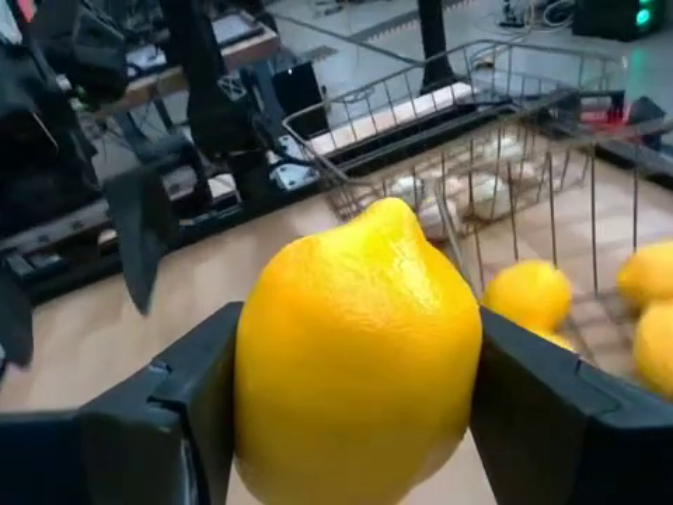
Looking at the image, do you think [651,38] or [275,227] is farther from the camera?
[651,38]

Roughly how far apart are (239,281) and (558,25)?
3.819 meters

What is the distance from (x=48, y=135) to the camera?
0.731 ft

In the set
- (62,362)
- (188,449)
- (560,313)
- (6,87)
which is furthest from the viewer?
(62,362)

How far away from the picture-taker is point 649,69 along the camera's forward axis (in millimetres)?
2822

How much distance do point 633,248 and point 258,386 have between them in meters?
0.424

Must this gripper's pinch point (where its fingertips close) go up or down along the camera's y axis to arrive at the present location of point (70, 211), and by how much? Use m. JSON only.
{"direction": "up", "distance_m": 0.042}

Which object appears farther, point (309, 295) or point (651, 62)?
point (651, 62)

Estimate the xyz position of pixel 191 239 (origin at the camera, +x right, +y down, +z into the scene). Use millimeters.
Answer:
(-197, -18, 609)

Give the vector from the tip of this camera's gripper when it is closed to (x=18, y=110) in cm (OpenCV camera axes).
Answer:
(-15.5, -8.7, 9.8)

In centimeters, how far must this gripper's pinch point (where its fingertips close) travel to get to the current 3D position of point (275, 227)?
48.9

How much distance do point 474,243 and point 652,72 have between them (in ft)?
10.054

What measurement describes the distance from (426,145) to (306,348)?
61.5 cm

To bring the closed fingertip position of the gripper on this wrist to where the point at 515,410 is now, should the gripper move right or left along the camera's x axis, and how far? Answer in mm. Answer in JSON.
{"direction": "right", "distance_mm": 27}

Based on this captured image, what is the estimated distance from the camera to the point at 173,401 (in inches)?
2.47

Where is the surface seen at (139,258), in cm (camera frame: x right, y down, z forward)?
(-9.4, 0.3, 21.3)

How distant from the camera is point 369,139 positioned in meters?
0.689

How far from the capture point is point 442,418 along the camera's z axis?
8.1cm

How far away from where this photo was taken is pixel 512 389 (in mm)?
79

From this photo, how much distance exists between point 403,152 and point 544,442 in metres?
0.602

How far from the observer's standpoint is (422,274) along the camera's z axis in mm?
84

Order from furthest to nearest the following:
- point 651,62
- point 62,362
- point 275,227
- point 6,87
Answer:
point 651,62
point 275,227
point 62,362
point 6,87

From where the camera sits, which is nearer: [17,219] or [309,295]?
[309,295]

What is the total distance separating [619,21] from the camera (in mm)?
3171

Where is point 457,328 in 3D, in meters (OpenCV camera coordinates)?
(0.021, 0.013, 0.081)

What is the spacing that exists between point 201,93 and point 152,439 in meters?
0.521

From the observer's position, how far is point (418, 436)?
79 mm
